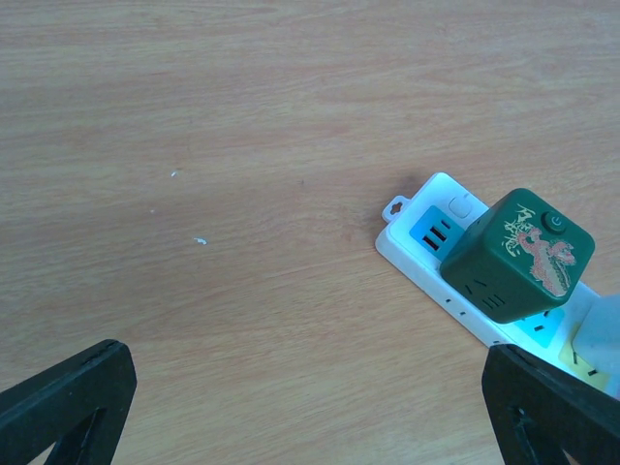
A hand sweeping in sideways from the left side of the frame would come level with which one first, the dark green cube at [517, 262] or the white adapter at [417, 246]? the white adapter
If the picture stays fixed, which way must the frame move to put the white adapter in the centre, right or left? right
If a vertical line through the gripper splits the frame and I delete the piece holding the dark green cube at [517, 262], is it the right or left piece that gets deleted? right
